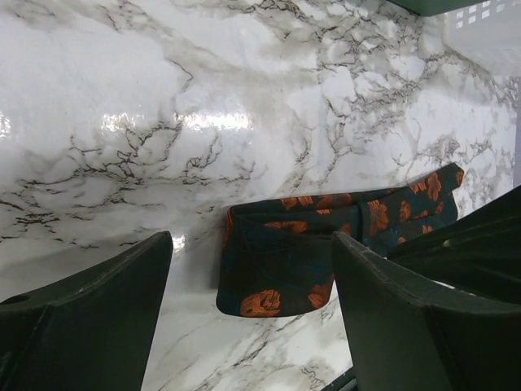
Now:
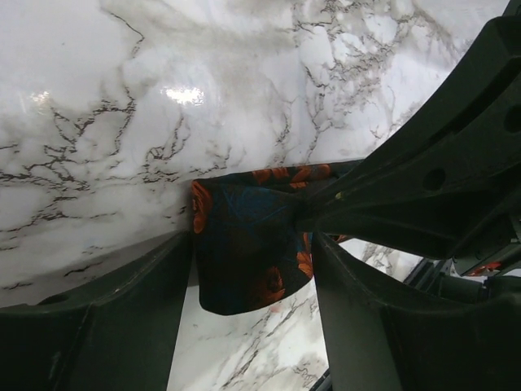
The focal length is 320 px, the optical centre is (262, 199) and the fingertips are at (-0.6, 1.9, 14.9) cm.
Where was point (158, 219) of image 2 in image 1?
[191, 213]
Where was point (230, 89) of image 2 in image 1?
[258, 116]
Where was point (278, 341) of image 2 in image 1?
[287, 338]
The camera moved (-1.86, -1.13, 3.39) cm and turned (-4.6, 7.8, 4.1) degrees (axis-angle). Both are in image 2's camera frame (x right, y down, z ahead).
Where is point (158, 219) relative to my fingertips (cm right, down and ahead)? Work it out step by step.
In image 1: (191, 213)
Lens distortion: small
Corrected for the turn = (191, 213) rotated by (4.6, -7.8, -4.1) degrees = (144, 194)
Disparity in y = 194 − 219 = -25 px
Pixels from centre = 194 − 199 = -5 px
Depth = (focal length × move down − pixels from centre × move ahead) / disparity = (320 × (-1.13) − (-5) × 3.39) / (-25) = (-361.6 − (-16.95)) / (-25) = -344.65 / (-25) = 13.8 cm
Right of the camera = (x − centre x) × depth / focal length = (158 − 262) × 13.8 / 320 = -4.5 cm
Down from the camera = (y − centre y) × depth / focal length = (219 − 199) × 13.8 / 320 = 0.9 cm
Offset = (right, down, depth) − fingertips = (-4.5, 0.9, 13.8) − (-0.6, 1.9, 14.9) = (-3.9, -1.0, -1.1) cm
Is that point where the fingertips would close? maybe
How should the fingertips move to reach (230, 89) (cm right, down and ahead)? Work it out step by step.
In image 1: (258, 116)
Lens distortion: small
Corrected for the turn = (258, 116) rotated by (4.6, -7.8, -4.1) degrees = (206, 89)
Disparity in x = 206 − 230 = -24 px
Pixels from centre = 206 − 262 = -56 px
Depth = (focal length × move right − pixels from centre × move ahead) / disparity = (320 × (-1.86) − (-56) × 3.39) / (-24) = (-595.2 − (-189.84)) / (-24) = -405.36 / (-24) = 16.9 cm
Right of the camera = (x − centre x) × depth / focal length = (230 − 262) × 16.9 / 320 = -1.7 cm
Down from the camera = (y − centre y) × depth / focal length = (89 − 199) × 16.9 / 320 = -5.8 cm
Offset = (right, down, depth) − fingertips = (-1.7, -5.8, 16.9) − (-0.6, 1.9, 14.9) = (-1.1, -7.7, 2.0) cm
Is that point where the fingertips would close? no
